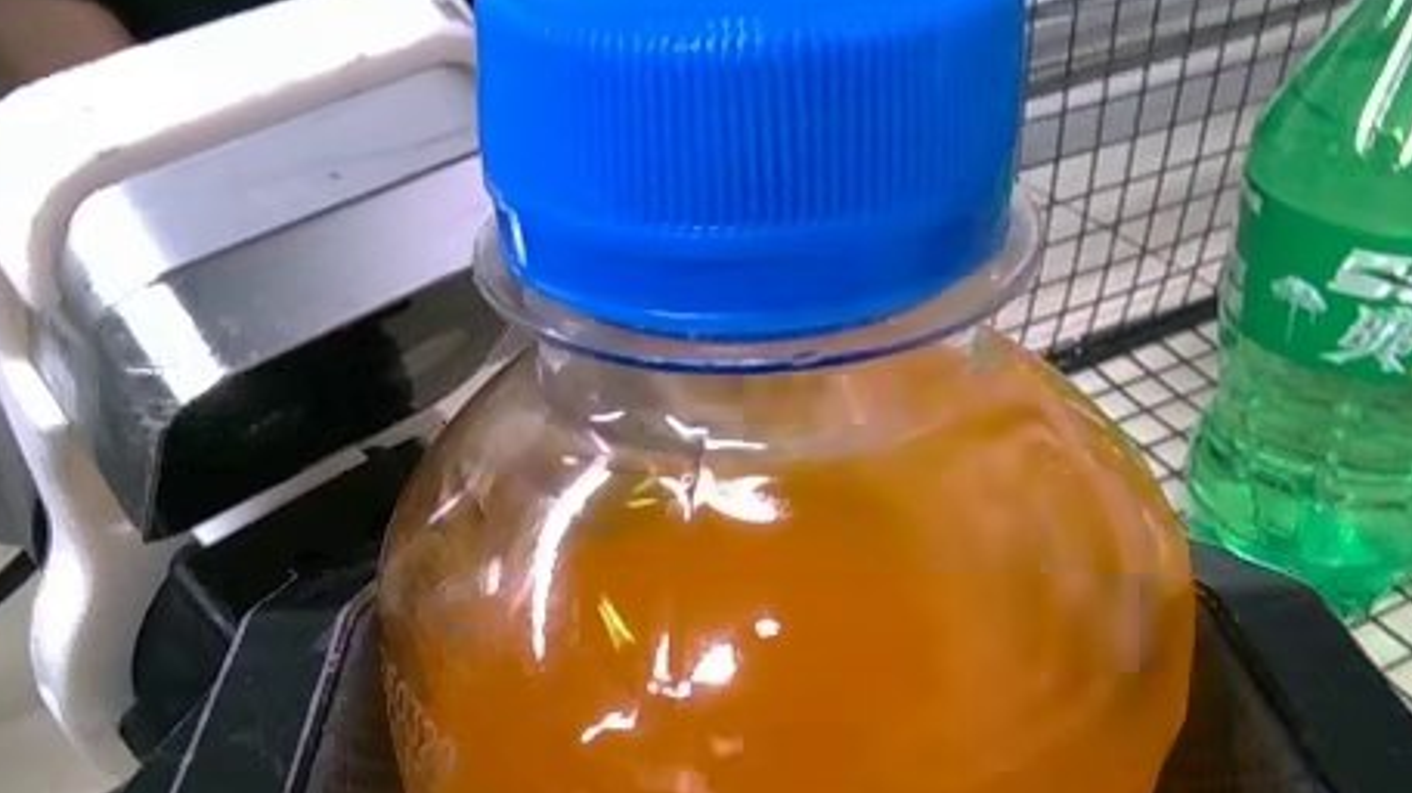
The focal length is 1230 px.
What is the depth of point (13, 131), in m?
0.099
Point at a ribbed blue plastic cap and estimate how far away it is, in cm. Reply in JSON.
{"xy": [757, 119], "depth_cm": 5.6}
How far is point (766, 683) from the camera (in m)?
0.065
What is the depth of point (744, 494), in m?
0.065
